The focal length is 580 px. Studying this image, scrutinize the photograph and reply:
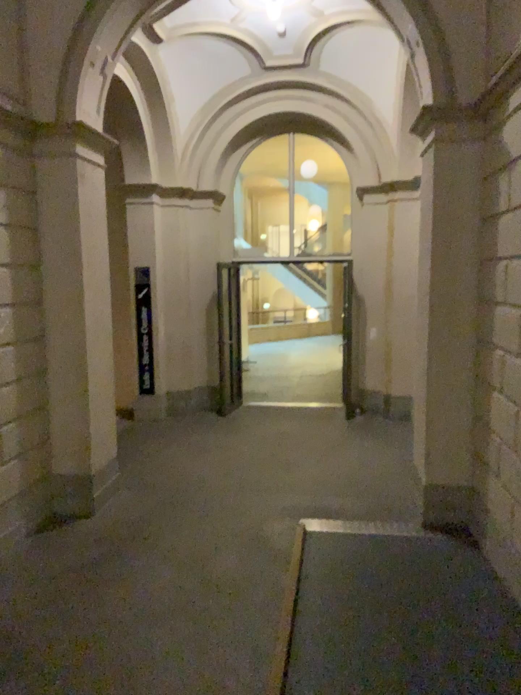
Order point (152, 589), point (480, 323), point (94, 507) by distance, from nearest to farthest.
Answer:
point (152, 589) → point (480, 323) → point (94, 507)

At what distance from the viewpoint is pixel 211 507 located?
4.90 m

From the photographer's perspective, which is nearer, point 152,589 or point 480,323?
point 152,589

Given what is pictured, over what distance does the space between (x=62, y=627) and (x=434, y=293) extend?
3.26 meters

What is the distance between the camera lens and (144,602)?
348cm

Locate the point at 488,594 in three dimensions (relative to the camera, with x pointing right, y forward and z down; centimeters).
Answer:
(129, 333, 142)

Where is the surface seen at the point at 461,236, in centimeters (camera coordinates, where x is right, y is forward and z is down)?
(142, 416, -78)

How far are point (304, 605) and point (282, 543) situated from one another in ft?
3.57

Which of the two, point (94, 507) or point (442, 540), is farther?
point (94, 507)

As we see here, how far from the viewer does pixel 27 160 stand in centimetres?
431

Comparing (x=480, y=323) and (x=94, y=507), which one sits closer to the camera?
(x=480, y=323)

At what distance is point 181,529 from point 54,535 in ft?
3.10

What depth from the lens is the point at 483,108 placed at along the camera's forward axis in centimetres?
384

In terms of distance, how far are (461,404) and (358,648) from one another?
2.15 meters

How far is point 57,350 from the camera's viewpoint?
4.55 metres

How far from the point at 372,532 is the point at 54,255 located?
321cm

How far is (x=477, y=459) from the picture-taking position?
4.15m

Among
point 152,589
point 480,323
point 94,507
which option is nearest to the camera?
point 152,589

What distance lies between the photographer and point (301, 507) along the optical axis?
491 cm

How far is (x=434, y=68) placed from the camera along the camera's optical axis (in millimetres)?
4250

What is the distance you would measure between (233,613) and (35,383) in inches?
91.2

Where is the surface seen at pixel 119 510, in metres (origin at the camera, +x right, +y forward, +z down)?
(-1.17, 4.80, 1.36)

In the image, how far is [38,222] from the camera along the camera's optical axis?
14.4 ft
